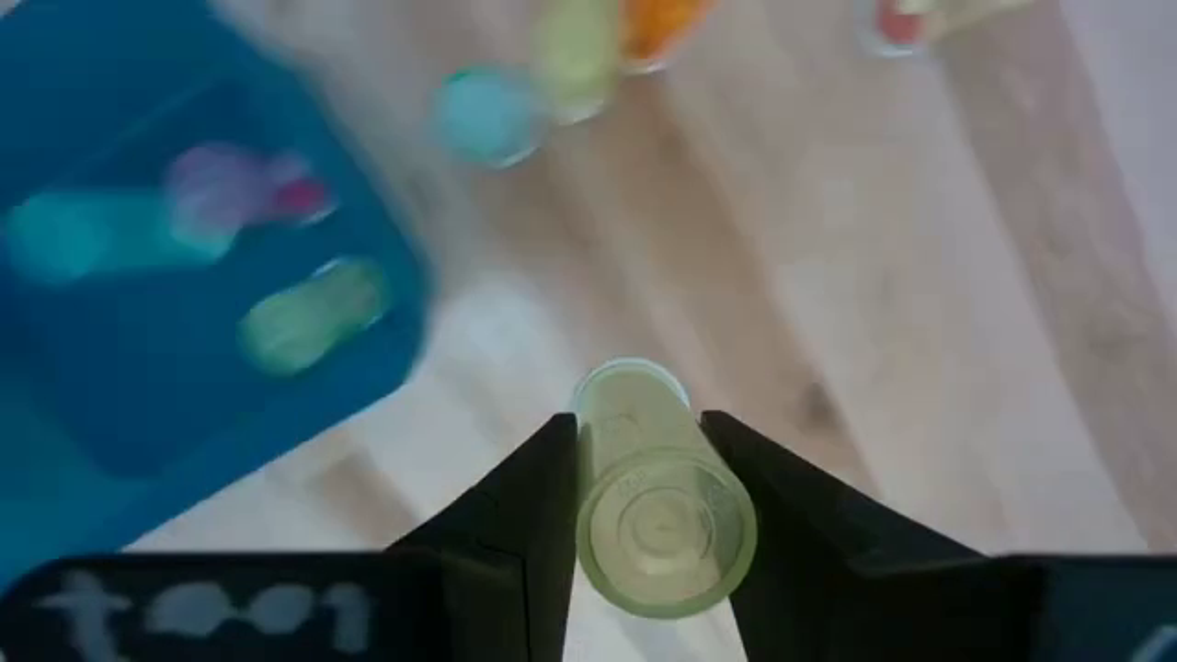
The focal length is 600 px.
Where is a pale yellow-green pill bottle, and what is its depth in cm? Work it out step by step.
Position in the image: (642, 497)
Edges: (577, 490), (744, 487)
Apparent span = √((744 - 577)² + (490 - 487)²) = 167 px
True span ≈ 2.2 cm
Depth = focal length × true span / apparent span = 600 × 2.2 / 167 = 7.9 cm
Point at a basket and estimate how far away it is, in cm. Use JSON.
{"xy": [166, 350], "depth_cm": 22.8}
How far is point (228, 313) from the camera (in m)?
0.23
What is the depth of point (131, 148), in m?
0.20
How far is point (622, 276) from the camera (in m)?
0.23
